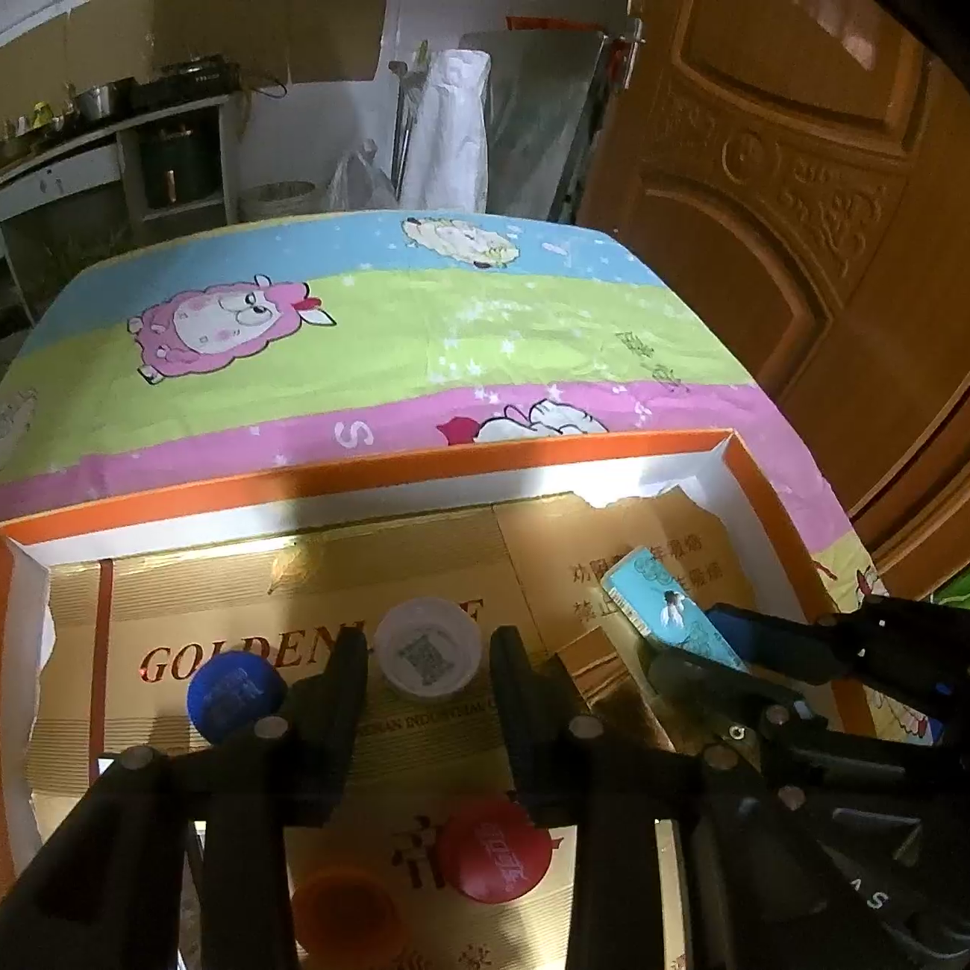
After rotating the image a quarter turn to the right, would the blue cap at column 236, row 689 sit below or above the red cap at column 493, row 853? above
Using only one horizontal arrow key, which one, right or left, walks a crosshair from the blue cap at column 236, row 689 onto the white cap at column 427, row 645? right
